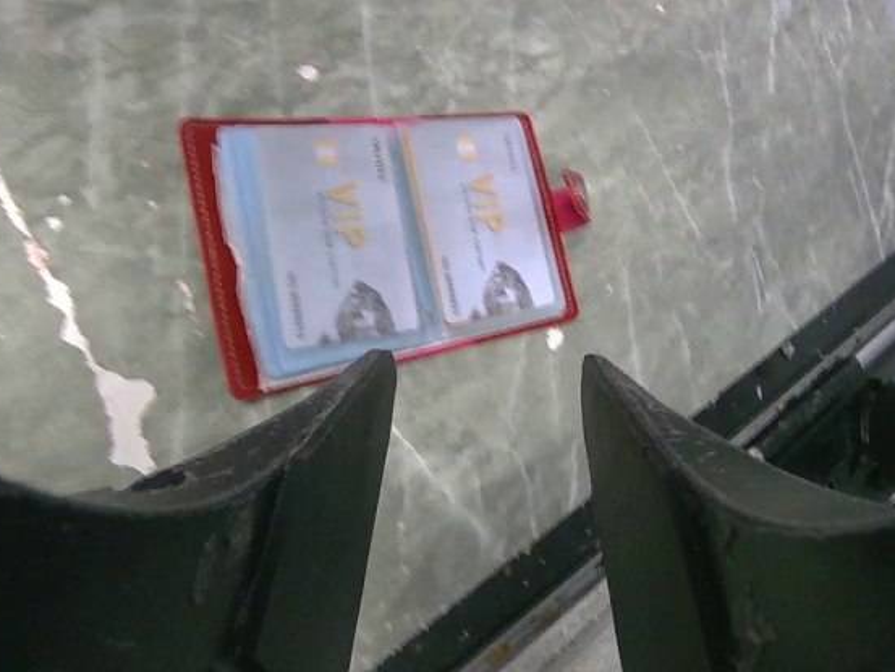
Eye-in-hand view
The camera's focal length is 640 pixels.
**Does the white VIP credit card at [484, 222] need a bigger clear spot on the shelf than the card holder at [405, 235] before the robot sets it down?
A. yes B. no**
B

**If told to leave out the wider object, which of the white VIP credit card at [484, 222] or the card holder at [405, 235] would you keep?
A. the card holder B. the white VIP credit card**
B

